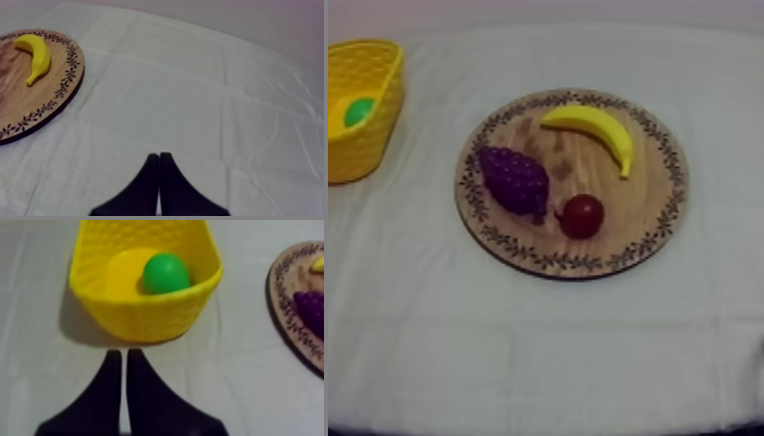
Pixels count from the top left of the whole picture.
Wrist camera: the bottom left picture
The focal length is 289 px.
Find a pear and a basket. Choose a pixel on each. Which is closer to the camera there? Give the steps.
Pear: pixel (166, 272), depth ≈ 41.1 cm
Basket: pixel (145, 316), depth ≈ 33.8 cm
Depths: 33.8 < 41.1
Closer to the camera: basket
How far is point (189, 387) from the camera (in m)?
0.359
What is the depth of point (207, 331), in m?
0.414
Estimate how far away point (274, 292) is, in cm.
42.5
